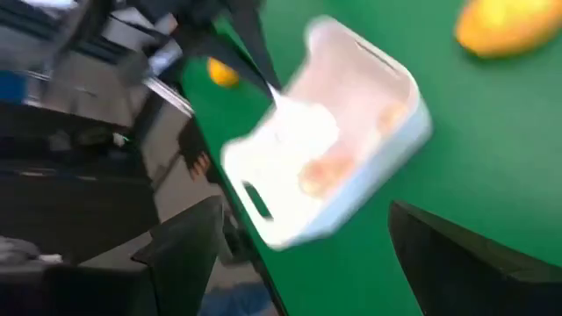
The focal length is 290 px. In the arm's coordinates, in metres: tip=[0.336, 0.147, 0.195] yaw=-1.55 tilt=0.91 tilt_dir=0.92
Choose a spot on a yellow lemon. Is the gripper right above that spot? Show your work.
Yellow lemon: pixel (219, 74)
Spot straight below the gripper: (456, 205)
Offset right in the picture: about -0.307 m
Offset up in the picture: about 0.207 m
Picture right, in the arm's axes = (cos(yaw), sin(yaw)) = (cos(-1.55), sin(-1.55)) = (0.021, -1.000)
Picture up, in the arm's axes = (-sin(yaw), cos(yaw)) = (1.000, 0.021)
Move = offset right * picture right + offset up * picture up = -0.307 * (0.021, -1.000) + 0.207 * (1.000, 0.021) = (0.201, 0.311) m
Target = tip + move = (0.336, 0.147) + (0.201, 0.311) = (0.537, 0.458) m
Distance to move = sqrt(0.201^2 + 0.311^2) = 0.370 m
Lined up (within 0.02 m)? 0.370 >= 0.02, so no
